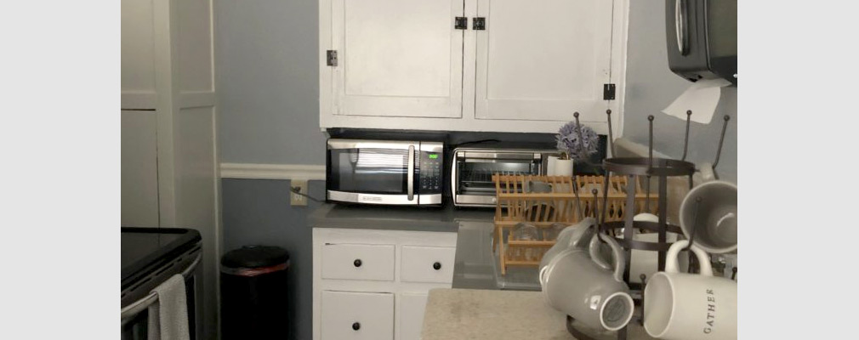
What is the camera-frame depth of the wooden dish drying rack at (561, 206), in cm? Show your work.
Opposite edges: (495, 210), (656, 210)
Real size parallel to the image plane ≈ 37.8 cm
Apparent size = 656 - 495 = 161 px
Focal length ≈ 760 px
Depth = focal length × real size / apparent size = 760 × 37.8 / 161 = 178.4 cm
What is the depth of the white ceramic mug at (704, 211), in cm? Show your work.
Opposite edges: (712, 177), (712, 254)
Real size parallel to the image plane ≈ 11.2 cm
Apparent size = 254 - 177 = 77 px
Depth = focal length × real size / apparent size = 760 × 11.2 / 77 = 110.5 cm
